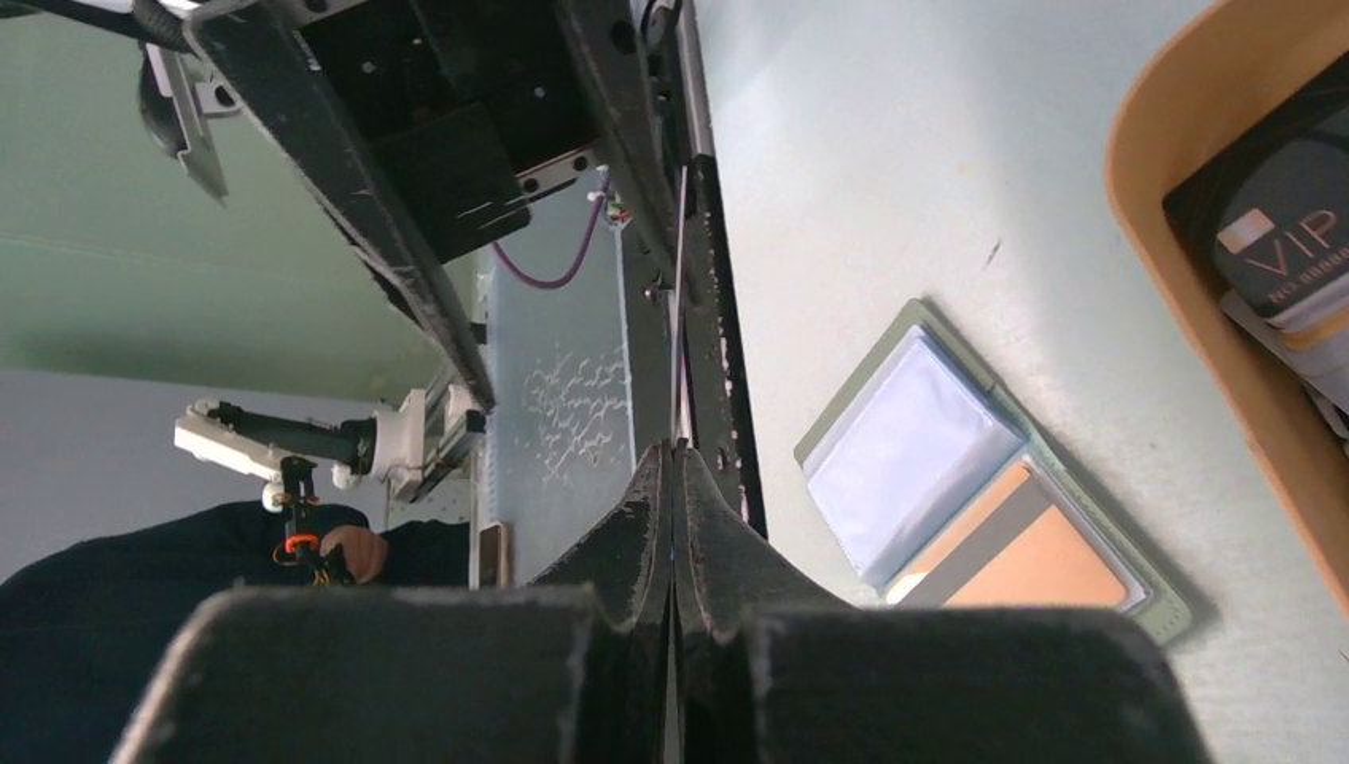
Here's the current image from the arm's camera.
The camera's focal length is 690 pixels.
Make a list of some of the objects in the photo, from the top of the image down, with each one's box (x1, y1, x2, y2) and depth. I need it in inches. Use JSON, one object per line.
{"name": "tan plastic bin", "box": [1106, 0, 1349, 614], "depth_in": 7.4}
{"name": "black VIP card", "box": [1163, 56, 1349, 318], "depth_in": 7.1}
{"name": "gray card holder", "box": [794, 299, 1193, 643], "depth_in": 8.1}
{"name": "white card", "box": [803, 326, 1023, 587], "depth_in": 11.3}

